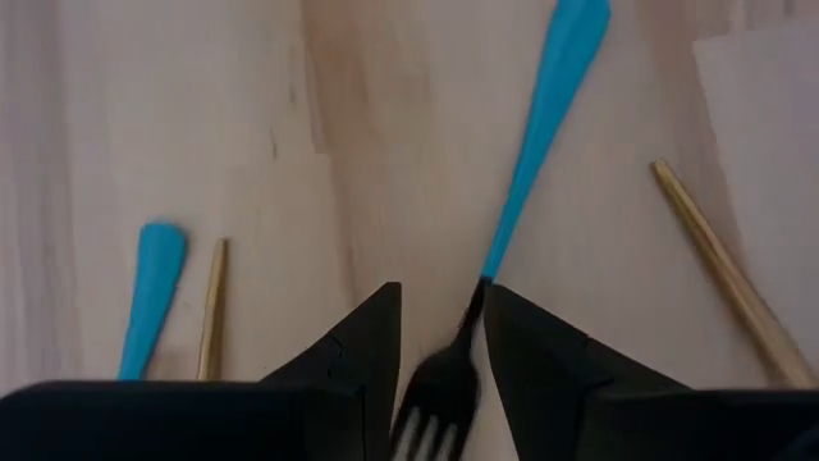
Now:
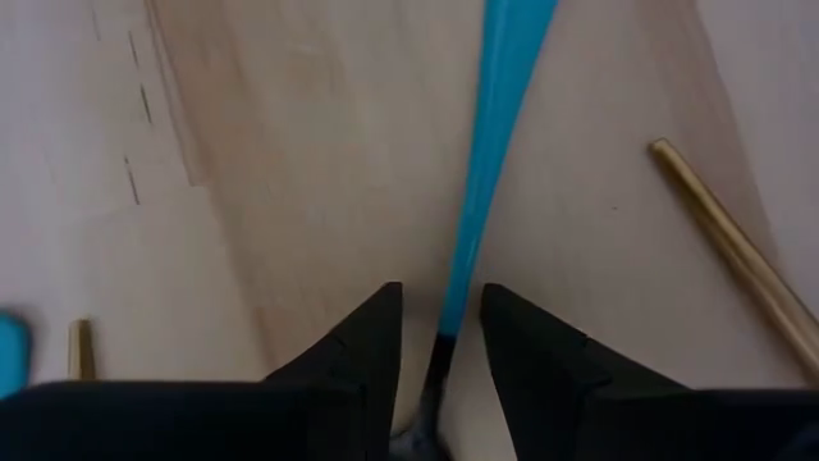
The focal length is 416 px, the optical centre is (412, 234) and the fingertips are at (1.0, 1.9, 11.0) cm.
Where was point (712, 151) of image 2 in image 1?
[697, 174]
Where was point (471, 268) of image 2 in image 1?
[508, 237]
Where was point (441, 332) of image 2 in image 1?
[483, 274]
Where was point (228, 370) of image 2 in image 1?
[321, 295]
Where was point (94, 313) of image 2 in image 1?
[233, 234]
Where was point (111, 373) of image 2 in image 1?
[237, 285]
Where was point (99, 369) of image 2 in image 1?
[229, 276]
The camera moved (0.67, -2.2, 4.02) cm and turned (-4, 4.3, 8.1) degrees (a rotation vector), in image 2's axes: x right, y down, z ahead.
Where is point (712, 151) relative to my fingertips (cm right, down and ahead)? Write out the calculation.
Same point in image 1: (697, 174)
Lens distortion: small
With the camera's turn undone = (697, 174) rotated by (4, -4.3, -8.1) degrees = (645, 111)
Parallax in x = 645 − 712 = -67 px
Pixels from centre = 645 − 412 = 233 px
Depth = (focal length × move right − pixels from centre × move ahead) ÷ parallax = (416 × 0.67 − 233 × 4.02) ÷ (-67) = (278.72 − 936.66) ÷ (-67) = -657.94 ÷ (-67) = 9.8 cm
Right of the camera = (x − centre x) × depth ÷ focal length = (712 − 412) × 9.8 ÷ 416 = 7.1 cm
Down from the camera = (y − centre y) × depth ÷ focal length = (151 − 234) × 9.8 ÷ 416 = -2.0 cm
Offset = (right, down, depth) − fingertips = (7.1, -2.0, 9.8) − (1.0, 1.9, 11.0) = (6.1, -3.9, -1.2) cm
Is that point where the fingertips would close? no
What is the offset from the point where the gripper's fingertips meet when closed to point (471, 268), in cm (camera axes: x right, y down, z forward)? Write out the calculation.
Same point in image 1: (508, 237)
Lens distortion: small
With the camera's turn undone = (508, 237) rotated by (4, -4.3, -8.1) degrees = (473, 197)
Parallax in y = 197 − 268 = -71 px
Pixels from centre = 197 − 234 = -37 px
Depth = (focal length × move down − pixels from centre × move ahead) ÷ parallax = (416 × (-2.2) − (-37) × 4.02) ÷ (-71) = (-915.2 − (-148.74)) ÷ (-71) = -766.46 ÷ (-71) = 10.8 cm
Right of the camera = (x − centre x) × depth ÷ focal length = (471 − 412) × 10.8 ÷ 416 = 1.5 cm
Down from the camera = (y − centre y) × depth ÷ focal length = (268 − 234) × 10.8 ÷ 416 = 0.9 cm
Offset = (right, down, depth) − fingertips = (1.5, 0.9, 10.8) − (1.0, 1.9, 11.0) = (0.5, -1.0, -0.2) cm
Is that point where the fingertips would close? maybe
